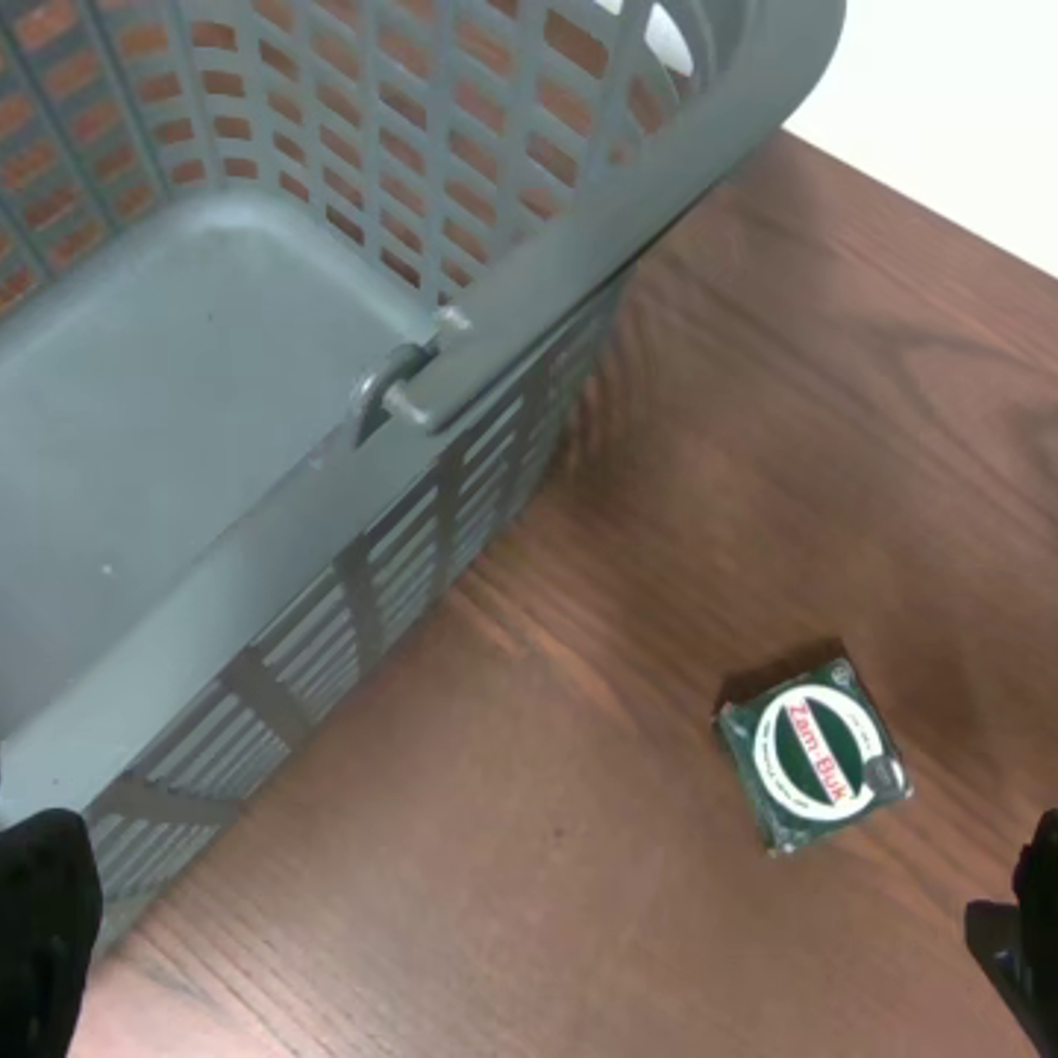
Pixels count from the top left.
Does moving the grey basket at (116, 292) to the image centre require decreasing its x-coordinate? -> No.
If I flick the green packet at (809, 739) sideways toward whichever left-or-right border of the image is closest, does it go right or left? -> Right.
